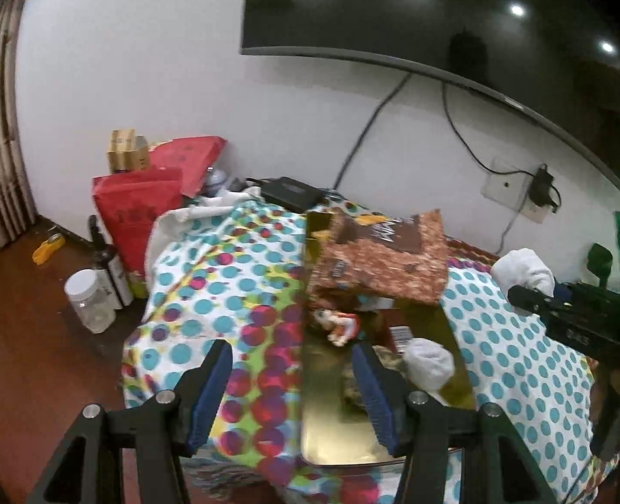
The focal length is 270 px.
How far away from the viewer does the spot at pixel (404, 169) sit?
Estimated at 19.9 in.
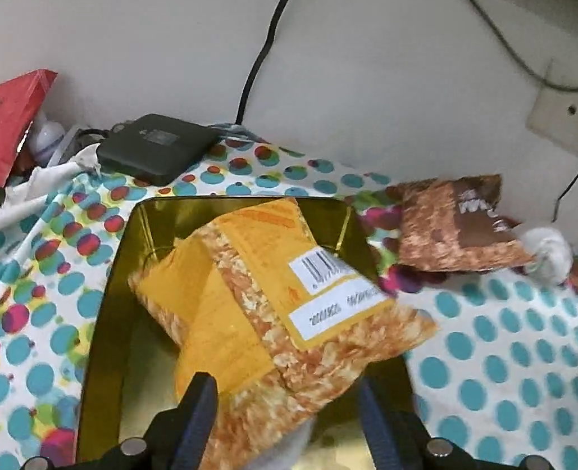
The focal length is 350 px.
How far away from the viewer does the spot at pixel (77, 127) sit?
Estimated at 16.6 in.
